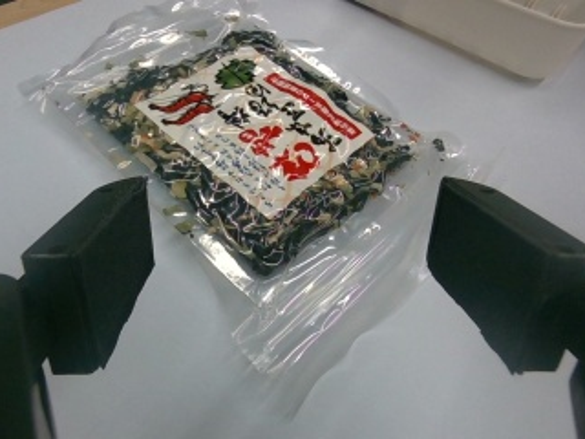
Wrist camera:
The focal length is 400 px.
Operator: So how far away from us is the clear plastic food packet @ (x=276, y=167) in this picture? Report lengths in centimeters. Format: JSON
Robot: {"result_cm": 23}
